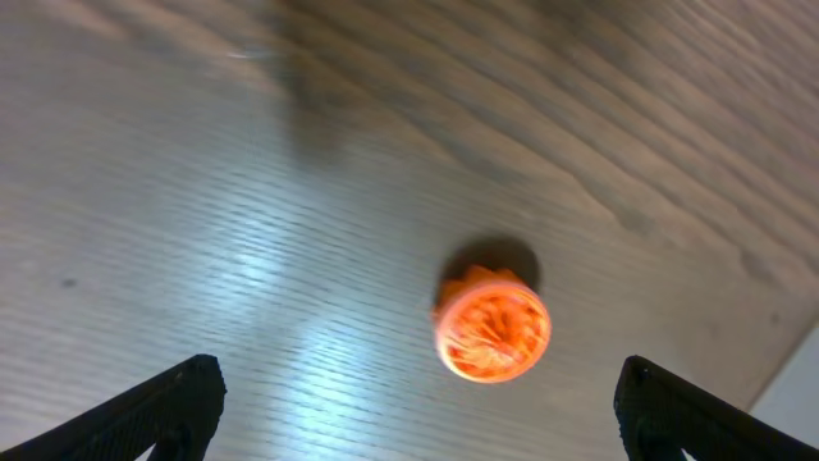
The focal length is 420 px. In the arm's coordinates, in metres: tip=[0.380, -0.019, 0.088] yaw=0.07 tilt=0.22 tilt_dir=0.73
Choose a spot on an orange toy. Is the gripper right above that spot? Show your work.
Orange toy: at (493, 324)
Spot straight below the gripper: (371, 235)
Error right in the image ≈ 0.052 m
Error up in the image ≈ -0.037 m
Image right, in the arm's axes = (cos(yaw), sin(yaw)) = (cos(0.07), sin(0.07)) = (0.998, 0.070)
Image up, in the arm's axes = (-sin(yaw), cos(yaw)) = (-0.070, 0.998)
Move = error right * image right + error up * image up = 0.052 * (0.998, 0.070) + (-0.037) * (-0.070, 0.998) = (0.054, -0.033) m
Target = tip + move = (0.380, -0.019) + (0.054, -0.033) = (0.434, -0.052) m
Length of the move = sqrt(0.054^2 + (-0.033)^2) = 0.063 m
Lined up (within 0.02 m)? 0.063 >= 0.02, so no
